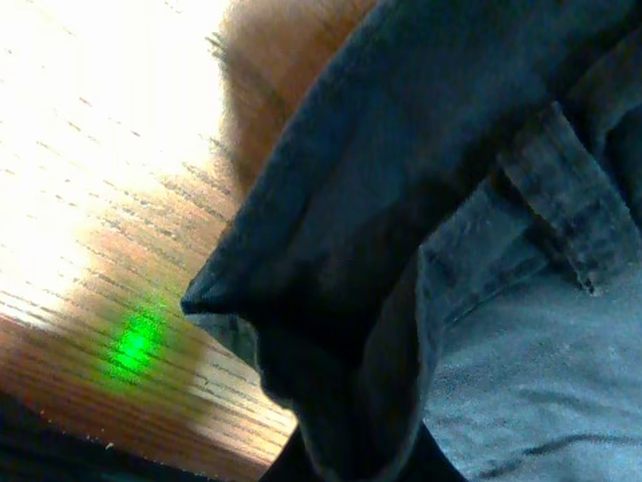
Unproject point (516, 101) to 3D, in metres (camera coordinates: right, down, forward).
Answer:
(0.034, -0.024, 0.073)

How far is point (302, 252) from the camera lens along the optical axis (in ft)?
0.30

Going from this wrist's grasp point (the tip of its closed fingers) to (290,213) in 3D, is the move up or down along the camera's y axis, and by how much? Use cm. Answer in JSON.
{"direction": "up", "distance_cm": 3.9}

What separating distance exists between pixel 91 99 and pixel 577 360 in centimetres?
12.8

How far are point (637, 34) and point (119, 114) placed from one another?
0.283 ft

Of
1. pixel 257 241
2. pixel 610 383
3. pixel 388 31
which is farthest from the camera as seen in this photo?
pixel 610 383

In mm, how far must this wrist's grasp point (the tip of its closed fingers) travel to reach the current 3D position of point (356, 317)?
17

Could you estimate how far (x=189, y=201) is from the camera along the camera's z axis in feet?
0.28

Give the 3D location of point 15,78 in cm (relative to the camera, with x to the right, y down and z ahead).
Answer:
(-4.9, -2.6, 7.3)

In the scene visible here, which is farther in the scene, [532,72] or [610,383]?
[610,383]

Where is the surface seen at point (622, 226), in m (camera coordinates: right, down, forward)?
(0.061, -0.003, 0.082)

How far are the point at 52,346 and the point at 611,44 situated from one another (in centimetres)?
13.7

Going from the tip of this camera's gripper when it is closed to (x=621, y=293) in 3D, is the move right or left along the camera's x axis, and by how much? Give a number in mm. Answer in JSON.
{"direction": "right", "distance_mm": 64}

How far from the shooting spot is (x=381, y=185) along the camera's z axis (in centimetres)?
8.3

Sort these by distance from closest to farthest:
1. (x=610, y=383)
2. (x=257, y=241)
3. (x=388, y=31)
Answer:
(x=388, y=31) → (x=257, y=241) → (x=610, y=383)

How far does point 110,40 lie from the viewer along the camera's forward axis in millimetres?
69

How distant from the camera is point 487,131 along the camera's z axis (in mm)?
76

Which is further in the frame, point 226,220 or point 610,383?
point 610,383

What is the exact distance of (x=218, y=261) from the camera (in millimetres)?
89

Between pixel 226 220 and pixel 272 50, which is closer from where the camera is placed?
pixel 272 50

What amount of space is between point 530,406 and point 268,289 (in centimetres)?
9.2

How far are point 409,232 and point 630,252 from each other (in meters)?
0.05

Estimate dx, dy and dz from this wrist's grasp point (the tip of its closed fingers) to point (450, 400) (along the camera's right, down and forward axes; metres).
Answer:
(0.031, 0.014, 0.031)

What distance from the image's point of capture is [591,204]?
80 millimetres

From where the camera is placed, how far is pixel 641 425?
0.438ft

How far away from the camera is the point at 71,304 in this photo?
0.10m
